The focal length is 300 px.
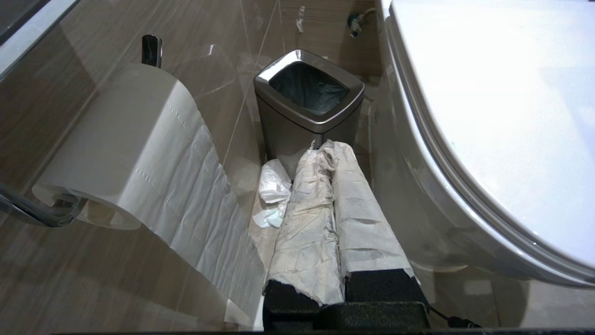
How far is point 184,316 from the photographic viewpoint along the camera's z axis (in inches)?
18.62

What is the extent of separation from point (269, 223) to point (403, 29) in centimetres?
54.6

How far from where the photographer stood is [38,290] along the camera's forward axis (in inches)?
8.77

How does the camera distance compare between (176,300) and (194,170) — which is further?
(176,300)

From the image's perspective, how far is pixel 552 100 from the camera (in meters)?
0.399

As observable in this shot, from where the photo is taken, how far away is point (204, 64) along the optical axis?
0.455 meters

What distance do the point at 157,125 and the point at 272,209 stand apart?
2.089 ft

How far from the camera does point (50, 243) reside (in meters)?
0.229

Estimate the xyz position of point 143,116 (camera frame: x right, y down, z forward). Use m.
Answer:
(-0.100, -0.037, 0.197)

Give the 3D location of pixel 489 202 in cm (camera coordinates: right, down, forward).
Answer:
(21.7, 3.4, 33.5)

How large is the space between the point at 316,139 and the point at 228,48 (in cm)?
24.4

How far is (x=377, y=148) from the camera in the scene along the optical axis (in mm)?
830

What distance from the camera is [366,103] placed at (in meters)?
1.079

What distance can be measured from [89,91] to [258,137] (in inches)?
23.05

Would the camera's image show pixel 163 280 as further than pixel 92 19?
Yes

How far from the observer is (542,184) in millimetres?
337

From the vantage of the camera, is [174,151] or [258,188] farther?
[258,188]

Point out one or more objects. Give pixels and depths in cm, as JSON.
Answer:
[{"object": "wall-mounted white paper roll", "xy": [126, 153], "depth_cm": 18.0}]
